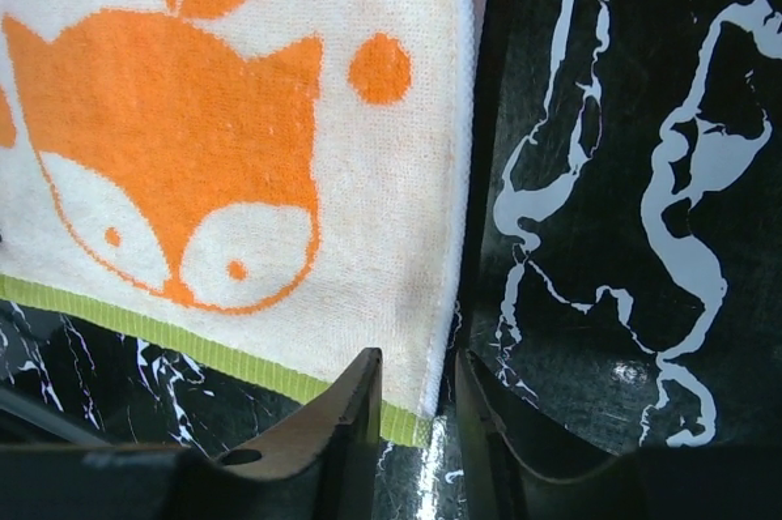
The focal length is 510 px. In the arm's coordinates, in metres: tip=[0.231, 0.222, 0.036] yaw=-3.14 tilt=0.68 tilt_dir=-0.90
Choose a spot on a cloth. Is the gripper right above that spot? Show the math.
Cloth: pixel (233, 153)
Where the gripper would land: (443, 338)
Offset right in the picture ≈ -0.078 m
Offset up in the picture ≈ 0.056 m
Picture right, in the arm's axes = (cos(yaw), sin(yaw)) = (cos(-3.14), sin(-3.14)) = (-1.000, -0.002)
Picture up, in the arm's axes = (-sin(yaw), cos(yaw)) = (0.002, -1.000)
Move = offset right * picture right + offset up * picture up = -0.078 * (-1.000, -0.002) + 0.056 * (0.002, -1.000) = (0.078, -0.056) m
New position = tip + move = (0.231, 0.222) + (0.078, -0.056) = (0.309, 0.166) m
Length of the move = sqrt(0.078^2 + (-0.056)^2) = 0.096 m
Lined up (within 0.02 m)? 0.096 >= 0.02, so no
